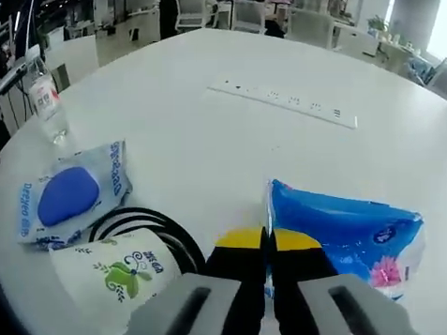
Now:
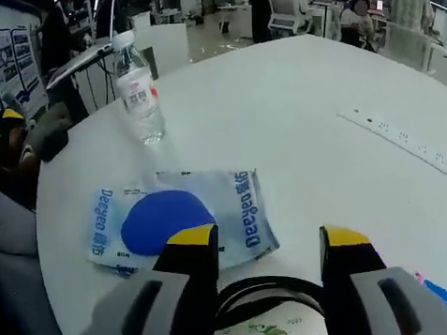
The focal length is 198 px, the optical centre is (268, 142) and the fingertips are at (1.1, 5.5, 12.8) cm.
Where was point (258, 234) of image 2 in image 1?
[120, 182]
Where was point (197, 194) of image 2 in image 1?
[84, 166]
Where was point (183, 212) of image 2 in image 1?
[75, 181]
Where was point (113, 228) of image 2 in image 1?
[33, 211]
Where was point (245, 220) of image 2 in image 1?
[112, 174]
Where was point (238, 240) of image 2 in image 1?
[109, 191]
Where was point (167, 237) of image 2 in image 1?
[67, 206]
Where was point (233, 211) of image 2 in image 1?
[107, 171]
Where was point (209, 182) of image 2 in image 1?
[93, 155]
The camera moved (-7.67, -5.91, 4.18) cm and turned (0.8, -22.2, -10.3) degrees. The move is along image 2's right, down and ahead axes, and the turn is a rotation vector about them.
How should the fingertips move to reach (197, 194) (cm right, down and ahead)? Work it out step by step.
Match in image 1: (84, 166)
Lens distortion: too large to triangulate
Depth by eye ~ 20.3 cm
Right of the camera ~ -7.8 cm
Down from the camera ~ 5.7 cm
Offset = (right, down, depth) - fingertips = (-7.8, 5.7, 20.3) - (1.1, 5.5, 12.8) = (-8.9, 0.2, 7.5) cm
If I closed now, would that point be between the fingertips? no
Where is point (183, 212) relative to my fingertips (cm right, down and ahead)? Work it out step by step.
Match in image 1: (75, 181)
Lens distortion: too large to triangulate
Depth by eye ~ 18.4 cm
Right of the camera ~ -8.9 cm
Down from the camera ~ 7.3 cm
Offset = (right, down, depth) - fingertips = (-8.9, 7.3, 18.4) - (1.1, 5.5, 12.8) = (-10.0, 1.8, 5.6) cm
If I closed now, would that point be between the fingertips? no
